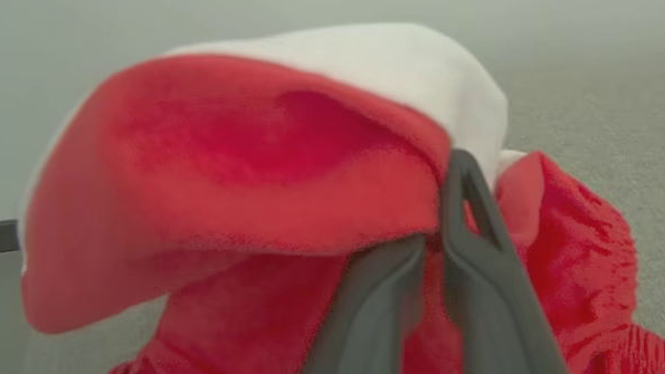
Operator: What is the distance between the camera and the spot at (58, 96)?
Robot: ~573 mm.
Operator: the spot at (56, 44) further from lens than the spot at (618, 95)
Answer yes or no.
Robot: Yes.
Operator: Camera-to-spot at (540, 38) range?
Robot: ~606 mm.
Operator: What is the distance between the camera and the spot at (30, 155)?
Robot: ~623 mm.
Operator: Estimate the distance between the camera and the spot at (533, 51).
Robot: ~617 mm.
